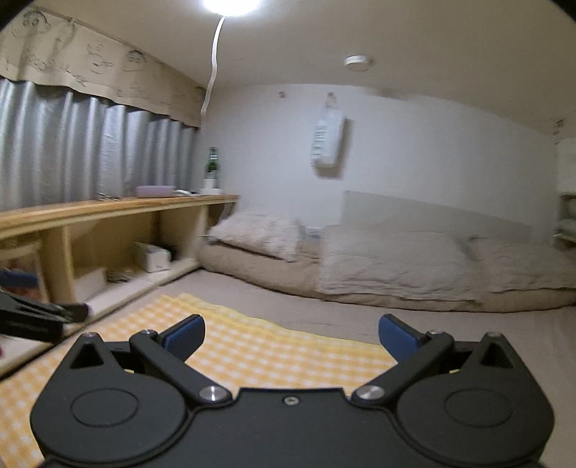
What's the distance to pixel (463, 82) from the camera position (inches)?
About 33.3 in.
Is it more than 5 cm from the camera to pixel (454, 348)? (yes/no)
Yes.
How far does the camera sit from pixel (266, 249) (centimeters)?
About 107.6 cm.
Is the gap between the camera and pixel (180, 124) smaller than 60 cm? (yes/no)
No.
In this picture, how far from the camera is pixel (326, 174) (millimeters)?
About 1300 mm.
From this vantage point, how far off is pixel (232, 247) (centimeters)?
About 109.7 cm.
